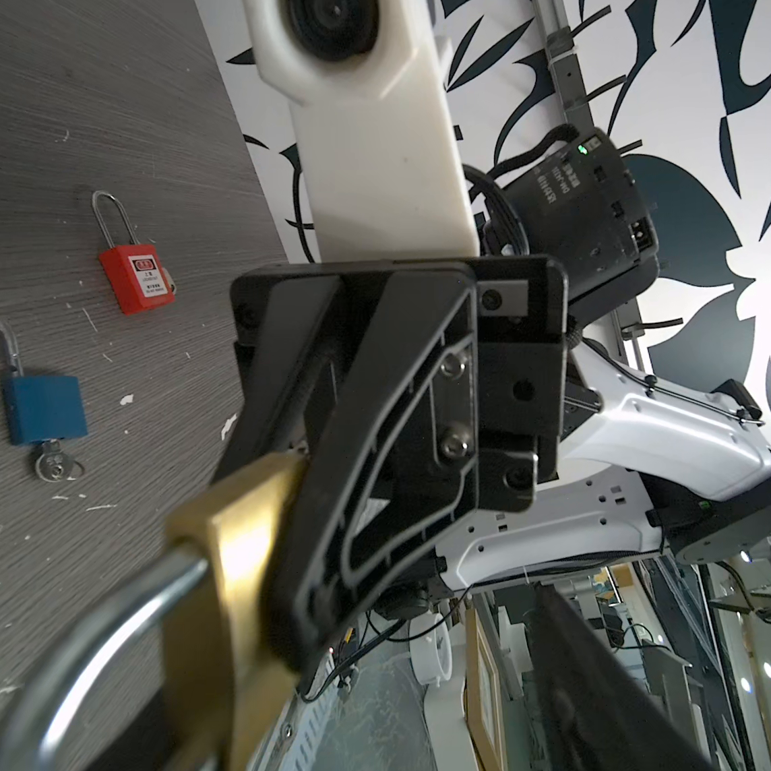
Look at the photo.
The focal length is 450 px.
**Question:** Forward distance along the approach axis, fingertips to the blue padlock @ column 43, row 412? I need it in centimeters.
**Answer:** 15.5 cm

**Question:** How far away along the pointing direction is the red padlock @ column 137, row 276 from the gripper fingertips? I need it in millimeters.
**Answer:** 271 mm

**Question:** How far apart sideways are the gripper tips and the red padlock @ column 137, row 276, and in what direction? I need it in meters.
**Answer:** 0.188 m to the left

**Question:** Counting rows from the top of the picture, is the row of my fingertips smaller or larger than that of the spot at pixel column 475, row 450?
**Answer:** larger

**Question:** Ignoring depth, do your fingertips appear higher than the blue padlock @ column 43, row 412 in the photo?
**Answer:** no

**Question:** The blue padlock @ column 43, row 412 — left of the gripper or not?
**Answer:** yes

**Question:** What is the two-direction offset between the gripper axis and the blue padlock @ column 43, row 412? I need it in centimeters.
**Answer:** 19.3 cm to the left / 4.9 cm down

